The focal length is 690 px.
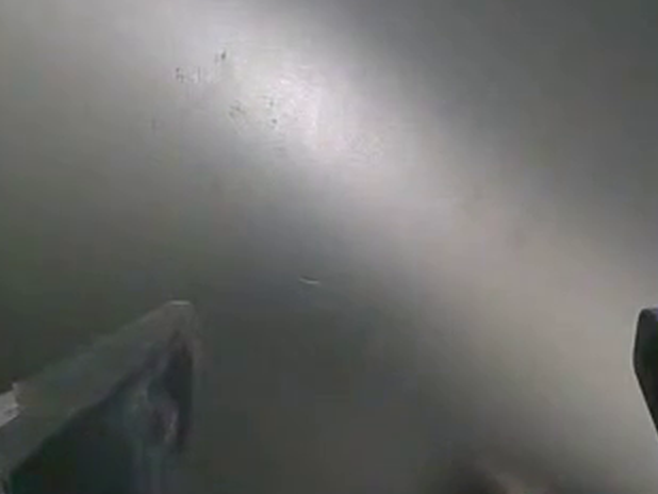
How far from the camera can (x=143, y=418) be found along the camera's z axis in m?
0.089

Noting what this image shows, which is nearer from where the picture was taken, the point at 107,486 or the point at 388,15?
the point at 107,486

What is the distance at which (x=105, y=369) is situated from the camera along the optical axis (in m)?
0.082

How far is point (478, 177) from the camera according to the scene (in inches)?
11.95

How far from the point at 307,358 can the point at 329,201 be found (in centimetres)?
6.8

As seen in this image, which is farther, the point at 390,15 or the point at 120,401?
the point at 390,15

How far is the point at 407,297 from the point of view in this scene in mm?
302

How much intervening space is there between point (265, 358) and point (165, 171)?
9.1 centimetres

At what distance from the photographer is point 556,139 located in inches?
12.01

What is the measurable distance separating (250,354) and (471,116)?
0.142m

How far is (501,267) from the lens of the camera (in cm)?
30.3

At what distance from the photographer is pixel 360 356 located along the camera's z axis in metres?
0.301

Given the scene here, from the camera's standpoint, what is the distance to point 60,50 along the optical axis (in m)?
0.298

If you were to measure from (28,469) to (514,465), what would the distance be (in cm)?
27.2

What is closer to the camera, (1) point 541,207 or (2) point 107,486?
(2) point 107,486

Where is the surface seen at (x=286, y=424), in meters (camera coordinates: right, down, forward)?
(-0.017, 0.075, 0.299)

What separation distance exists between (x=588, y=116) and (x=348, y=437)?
0.179 meters

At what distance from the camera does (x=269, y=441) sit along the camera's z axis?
29.9 centimetres

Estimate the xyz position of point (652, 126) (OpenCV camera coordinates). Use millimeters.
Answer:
(149, -55, 306)

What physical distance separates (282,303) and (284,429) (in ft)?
0.175

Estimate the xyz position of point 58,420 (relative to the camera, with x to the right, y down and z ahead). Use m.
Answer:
(-0.026, 0.017, 0.070)
